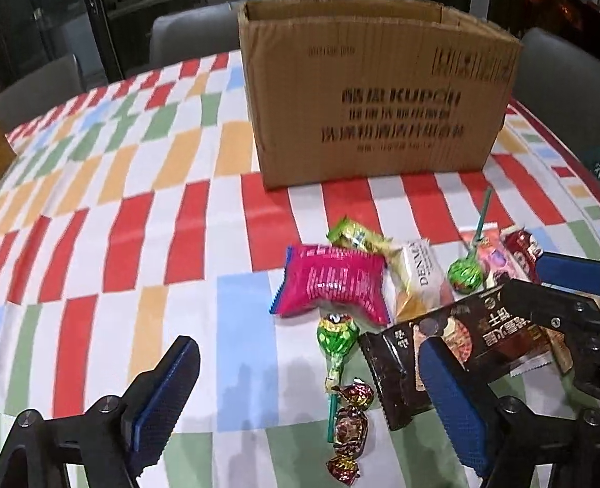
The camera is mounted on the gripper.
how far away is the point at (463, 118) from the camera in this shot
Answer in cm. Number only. 23.9
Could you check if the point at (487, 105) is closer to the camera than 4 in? nope
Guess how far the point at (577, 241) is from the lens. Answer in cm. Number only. 23.3
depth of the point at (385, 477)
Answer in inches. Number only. 5.5
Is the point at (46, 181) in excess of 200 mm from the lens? yep
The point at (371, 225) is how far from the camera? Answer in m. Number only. 0.256
